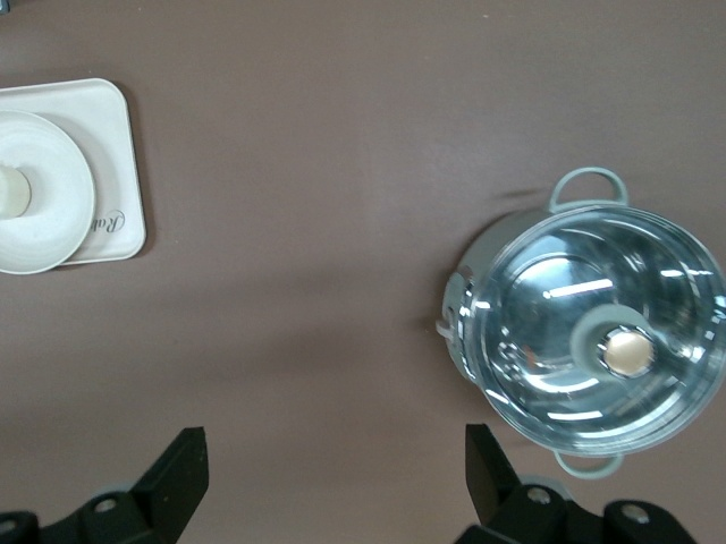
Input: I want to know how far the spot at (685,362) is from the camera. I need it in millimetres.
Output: 433 mm
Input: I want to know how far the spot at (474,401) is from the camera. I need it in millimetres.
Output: 559 mm
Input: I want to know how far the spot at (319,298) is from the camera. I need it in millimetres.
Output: 554 mm
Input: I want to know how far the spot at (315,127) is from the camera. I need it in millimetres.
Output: 528 mm
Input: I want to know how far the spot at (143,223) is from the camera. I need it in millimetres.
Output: 549 mm
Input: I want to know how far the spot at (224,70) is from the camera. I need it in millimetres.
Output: 526 mm
